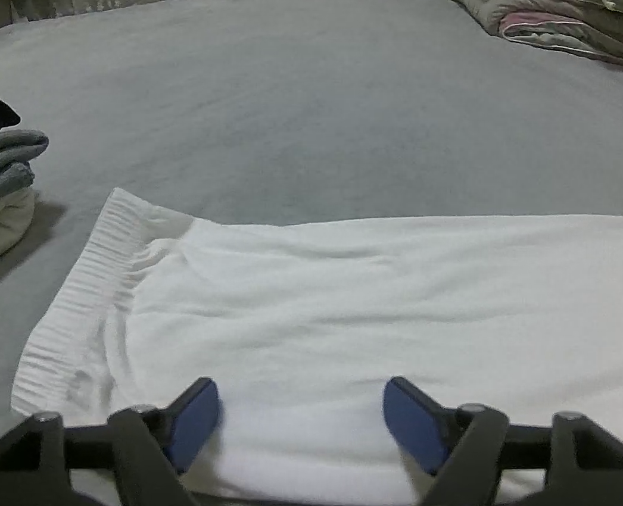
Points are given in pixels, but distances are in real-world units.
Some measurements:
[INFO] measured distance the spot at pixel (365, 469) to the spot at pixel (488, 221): 16.1 cm
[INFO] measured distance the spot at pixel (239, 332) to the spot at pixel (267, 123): 22.6 cm
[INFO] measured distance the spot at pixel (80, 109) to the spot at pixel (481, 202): 41.3 cm
